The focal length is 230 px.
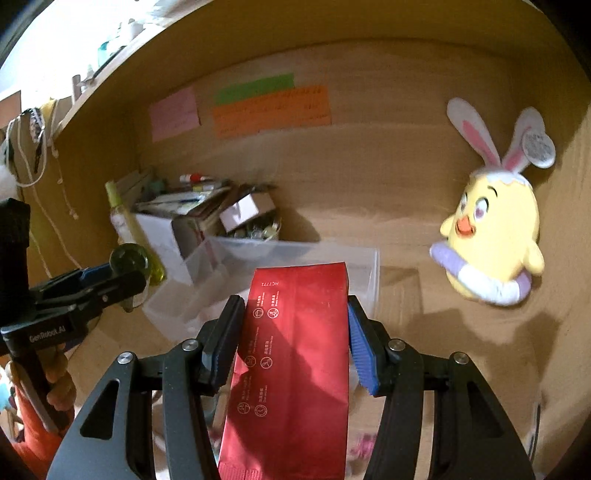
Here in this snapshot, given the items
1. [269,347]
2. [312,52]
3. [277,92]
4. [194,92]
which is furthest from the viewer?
[194,92]

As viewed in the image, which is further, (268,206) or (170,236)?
(268,206)

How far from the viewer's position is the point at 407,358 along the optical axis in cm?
6.6

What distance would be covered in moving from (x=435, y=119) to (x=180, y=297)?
1.466 ft

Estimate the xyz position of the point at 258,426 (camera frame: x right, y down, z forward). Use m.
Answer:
(-0.014, 0.075, 0.072)

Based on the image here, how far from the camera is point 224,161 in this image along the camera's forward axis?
1.301 ft

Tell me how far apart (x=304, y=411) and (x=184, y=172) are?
1.593 ft

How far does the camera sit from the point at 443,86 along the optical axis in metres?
0.21

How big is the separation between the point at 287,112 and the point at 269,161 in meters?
0.09

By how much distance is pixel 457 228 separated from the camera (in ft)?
0.79

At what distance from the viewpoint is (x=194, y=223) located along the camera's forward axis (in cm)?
35.5

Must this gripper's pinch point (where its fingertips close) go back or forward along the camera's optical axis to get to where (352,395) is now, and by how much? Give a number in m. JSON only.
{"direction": "forward", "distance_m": 0.062}

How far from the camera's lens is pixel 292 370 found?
89 millimetres

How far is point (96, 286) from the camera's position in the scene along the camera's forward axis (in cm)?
11.7

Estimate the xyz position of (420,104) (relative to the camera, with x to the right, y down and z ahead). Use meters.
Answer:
(0.185, -0.202, 0.242)

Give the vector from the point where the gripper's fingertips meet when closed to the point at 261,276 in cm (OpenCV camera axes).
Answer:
(-1.8, -1.8, 0.5)

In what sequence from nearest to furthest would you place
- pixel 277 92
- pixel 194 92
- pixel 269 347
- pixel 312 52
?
pixel 269 347, pixel 312 52, pixel 277 92, pixel 194 92

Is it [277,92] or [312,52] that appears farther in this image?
[277,92]

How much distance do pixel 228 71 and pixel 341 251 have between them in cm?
34.6

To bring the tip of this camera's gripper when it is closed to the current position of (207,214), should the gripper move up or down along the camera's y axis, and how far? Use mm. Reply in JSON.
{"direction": "up", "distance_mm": 86}

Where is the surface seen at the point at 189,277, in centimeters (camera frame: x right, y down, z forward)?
(-14.7, 4.7, 30.5)

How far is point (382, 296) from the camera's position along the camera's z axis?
295mm

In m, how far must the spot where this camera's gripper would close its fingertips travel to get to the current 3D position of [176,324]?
0.16

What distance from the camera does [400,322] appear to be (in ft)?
0.83

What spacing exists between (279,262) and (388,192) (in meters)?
0.21

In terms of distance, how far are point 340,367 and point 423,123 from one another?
1.095ft

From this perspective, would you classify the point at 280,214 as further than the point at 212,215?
Yes
